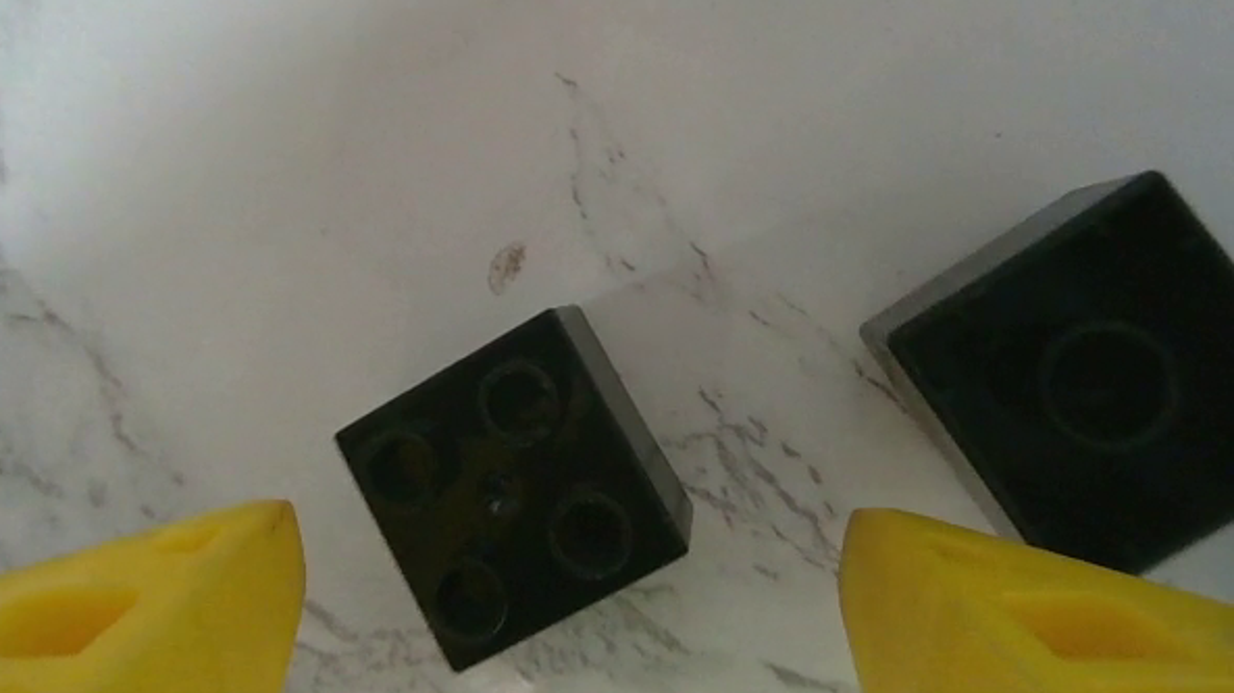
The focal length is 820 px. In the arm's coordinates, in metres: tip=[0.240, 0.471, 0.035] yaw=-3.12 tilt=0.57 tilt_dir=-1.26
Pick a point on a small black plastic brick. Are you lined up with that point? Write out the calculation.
Small black plastic brick: pixel (519, 485)
Going straight down, the gripper lands at: (573, 547)
Gap right in the image ≈ -0.006 m
Gap up in the image ≈ 0.007 m
Image right, in the arm's axes = (cos(yaw), sin(yaw)) = (cos(-3.12), sin(-3.12)) = (-1.000, -0.022)
Image up, in the arm's axes = (-sin(yaw), cos(yaw)) = (0.022, -1.000)
Move = gap right * image right + gap up * image up = -0.006 * (-1.000, -0.022) + 0.007 * (0.022, -1.000) = (0.006, -0.007) m
Target = tip + move = (0.240, 0.471) + (0.006, -0.007) = (0.246, 0.464) m
Length of the move = sqrt(0.006^2 + (-0.007)^2) = 0.009 m
Lined up (within 0.02 m)? 0.009 < 0.02, so yes
